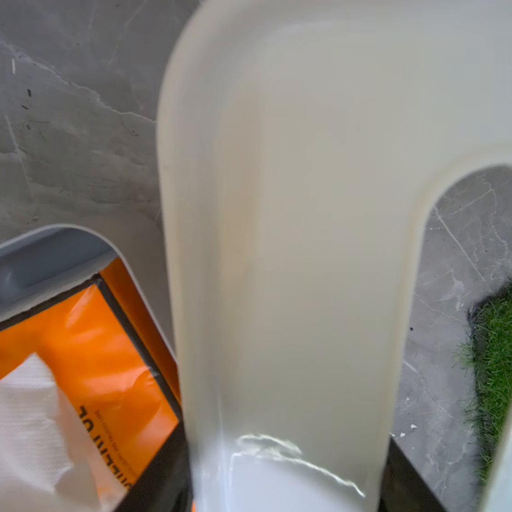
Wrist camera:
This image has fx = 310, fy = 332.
(1) Is the gripper going to be short of the grey bin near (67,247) even after moving 2 inches in the direction it points?
Solution: yes
(2) How far must I push the gripper forward so the fingertips line up with the white tissue paper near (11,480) in inches? Leave out the unit.
Solution: 0.6
(3) How does the arm need to move the fingertips, in the gripper frame, to reach the tissue box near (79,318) in inches?
Solution: 3.6 to the left; 0.0 up; 2.2 forward
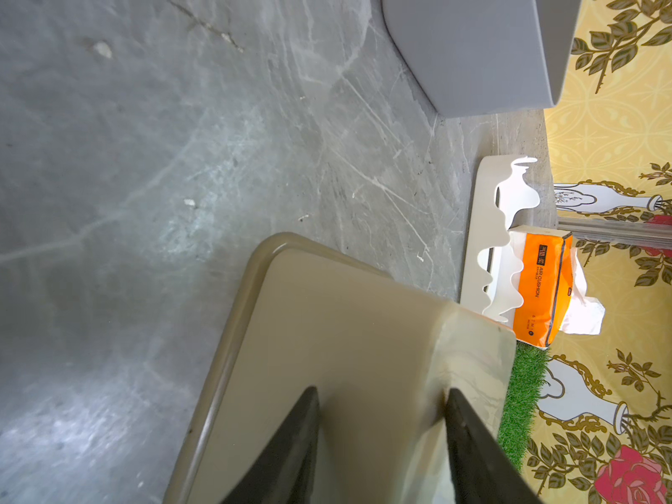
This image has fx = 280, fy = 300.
(4) Is the gripper going to be short of the grey bin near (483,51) even after moving 2 inches in the direction it points?
Solution: yes
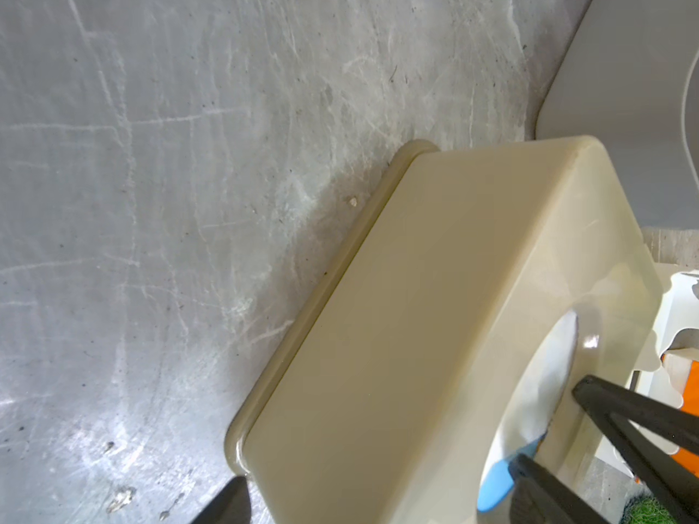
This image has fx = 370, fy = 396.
(5) Is the gripper going to be short of the grey bin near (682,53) even after moving 3 inches in the direction it points?
Solution: yes
